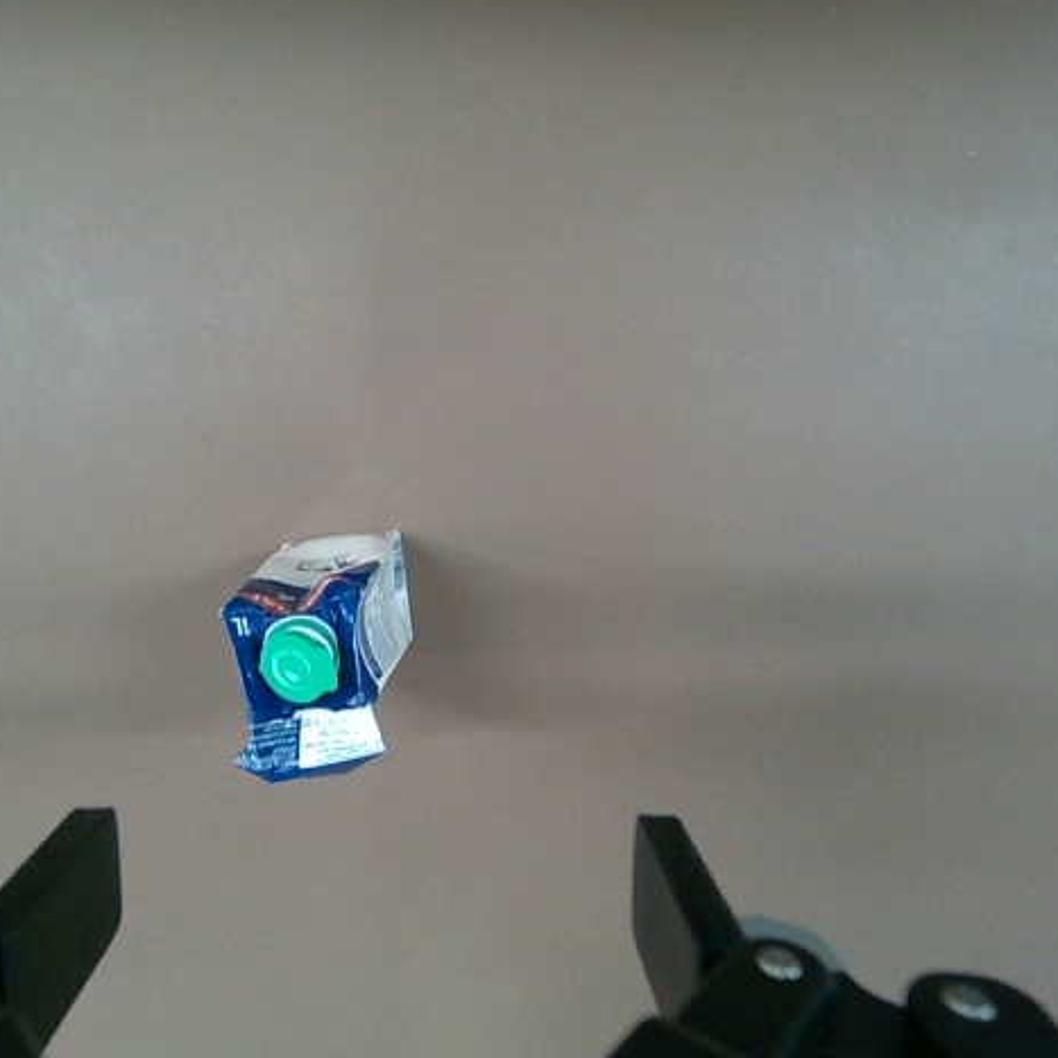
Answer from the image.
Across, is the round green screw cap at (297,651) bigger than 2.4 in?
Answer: no
